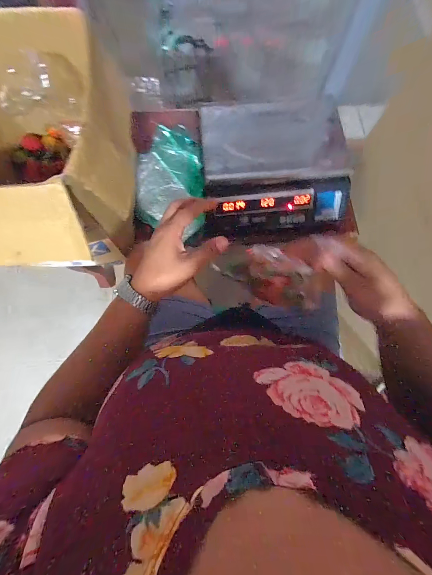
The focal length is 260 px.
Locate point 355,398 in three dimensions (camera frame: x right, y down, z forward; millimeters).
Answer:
(121, 95, 220)

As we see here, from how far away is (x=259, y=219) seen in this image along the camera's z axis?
0.618 metres

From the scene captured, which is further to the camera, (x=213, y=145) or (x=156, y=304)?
(x=213, y=145)

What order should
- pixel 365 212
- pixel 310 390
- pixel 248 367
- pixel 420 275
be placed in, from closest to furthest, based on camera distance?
pixel 310 390
pixel 248 367
pixel 420 275
pixel 365 212

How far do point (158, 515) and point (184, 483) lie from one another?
2.0cm

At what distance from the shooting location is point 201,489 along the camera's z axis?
14.9 cm

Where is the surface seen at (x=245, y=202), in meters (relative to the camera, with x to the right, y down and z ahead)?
(0.070, -0.200, 0.600)

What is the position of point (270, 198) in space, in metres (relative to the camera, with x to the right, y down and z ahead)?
(0.129, -0.209, 0.601)

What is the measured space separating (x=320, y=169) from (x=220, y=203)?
23.5 cm

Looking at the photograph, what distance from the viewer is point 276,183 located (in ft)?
1.928

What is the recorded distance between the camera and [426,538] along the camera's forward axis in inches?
5.26

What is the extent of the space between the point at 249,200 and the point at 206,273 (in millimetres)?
310

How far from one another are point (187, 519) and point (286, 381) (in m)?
0.125

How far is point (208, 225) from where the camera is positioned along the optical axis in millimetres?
602

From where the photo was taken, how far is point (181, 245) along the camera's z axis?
0.998 ft

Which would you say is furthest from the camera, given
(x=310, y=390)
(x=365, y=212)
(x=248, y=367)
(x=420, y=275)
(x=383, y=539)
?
(x=365, y=212)

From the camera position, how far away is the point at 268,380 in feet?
0.746

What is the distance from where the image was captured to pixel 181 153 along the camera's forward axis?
2.125 feet

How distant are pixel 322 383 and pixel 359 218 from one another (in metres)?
0.529

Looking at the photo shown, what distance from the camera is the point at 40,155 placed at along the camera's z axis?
2.122 feet

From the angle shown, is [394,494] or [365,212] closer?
[394,494]

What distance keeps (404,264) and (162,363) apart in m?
0.513

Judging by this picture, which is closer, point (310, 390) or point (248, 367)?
point (310, 390)
